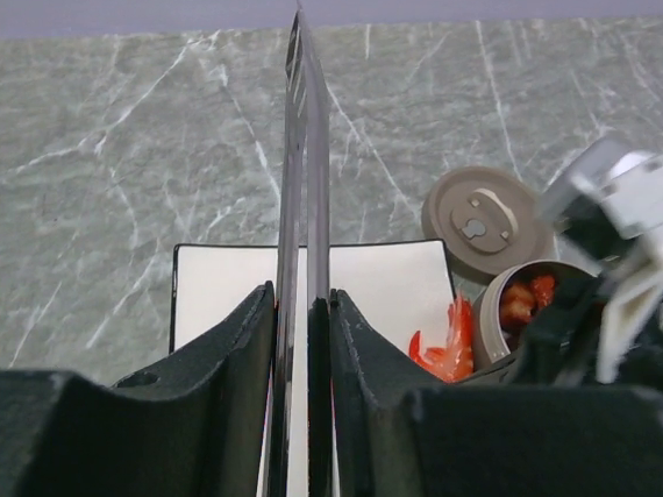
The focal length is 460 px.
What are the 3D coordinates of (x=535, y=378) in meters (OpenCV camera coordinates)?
(0.082, 0.052, 0.185)

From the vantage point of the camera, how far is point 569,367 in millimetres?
175

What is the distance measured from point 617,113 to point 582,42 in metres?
0.127

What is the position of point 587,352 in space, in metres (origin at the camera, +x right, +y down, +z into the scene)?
(0.097, 0.039, 0.174)

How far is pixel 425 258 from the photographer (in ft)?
1.204

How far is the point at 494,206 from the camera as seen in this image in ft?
1.359

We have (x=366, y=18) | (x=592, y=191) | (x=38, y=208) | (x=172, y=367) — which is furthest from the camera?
(x=366, y=18)

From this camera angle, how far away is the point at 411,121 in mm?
473

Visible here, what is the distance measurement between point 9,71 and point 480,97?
0.484m

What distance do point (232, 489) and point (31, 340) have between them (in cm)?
29.4

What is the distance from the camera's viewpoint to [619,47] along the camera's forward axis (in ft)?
1.975

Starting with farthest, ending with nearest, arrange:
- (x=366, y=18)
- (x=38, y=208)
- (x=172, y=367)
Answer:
(x=366, y=18)
(x=38, y=208)
(x=172, y=367)

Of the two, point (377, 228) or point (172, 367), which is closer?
point (172, 367)

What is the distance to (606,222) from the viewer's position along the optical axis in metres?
0.152

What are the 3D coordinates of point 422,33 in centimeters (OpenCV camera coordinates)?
(11.1, -26.1, 54.9)

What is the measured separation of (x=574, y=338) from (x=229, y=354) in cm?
14.8

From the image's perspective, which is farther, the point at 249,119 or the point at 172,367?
the point at 249,119

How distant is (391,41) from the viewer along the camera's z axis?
53.2 centimetres

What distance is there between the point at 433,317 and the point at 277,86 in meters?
0.282

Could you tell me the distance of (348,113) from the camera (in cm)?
46.4

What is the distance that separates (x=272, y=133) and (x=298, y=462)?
0.289 meters

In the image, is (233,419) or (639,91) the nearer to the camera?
(233,419)

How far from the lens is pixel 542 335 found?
0.181 m
